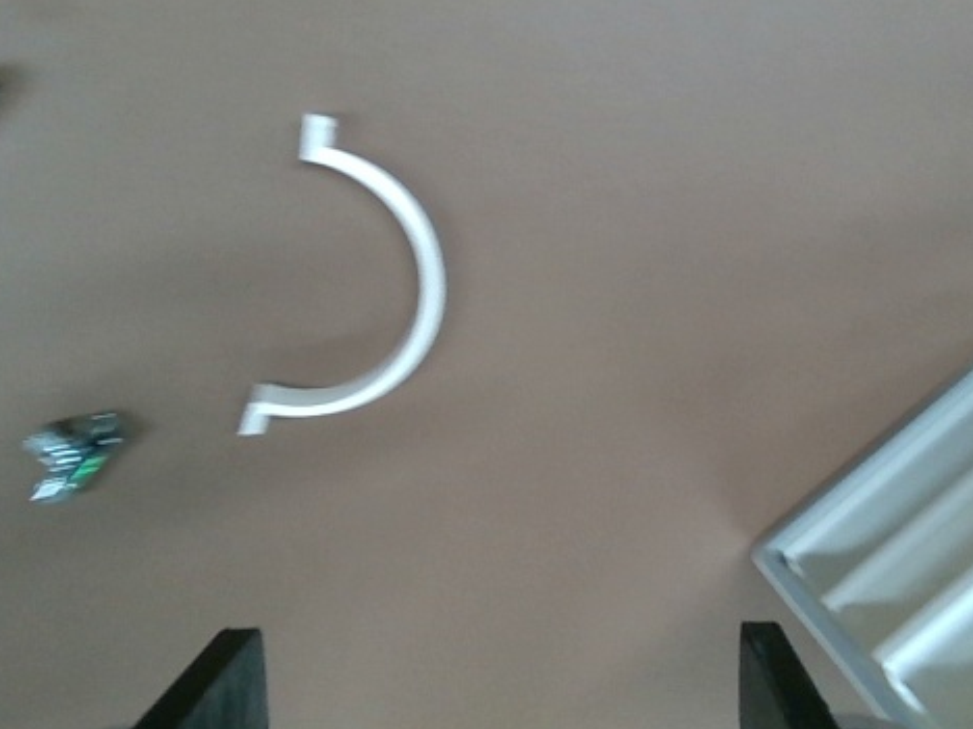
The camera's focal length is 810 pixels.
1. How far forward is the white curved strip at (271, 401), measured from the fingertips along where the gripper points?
Approximately 326 millimetres
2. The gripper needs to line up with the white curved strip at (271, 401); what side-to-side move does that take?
Left by 164 millimetres
